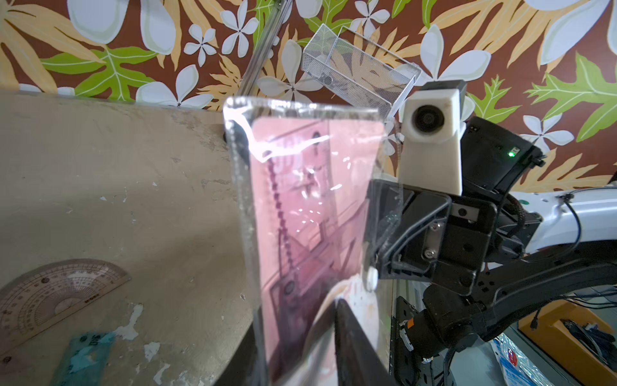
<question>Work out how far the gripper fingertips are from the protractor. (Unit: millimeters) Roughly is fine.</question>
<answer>264mm</answer>
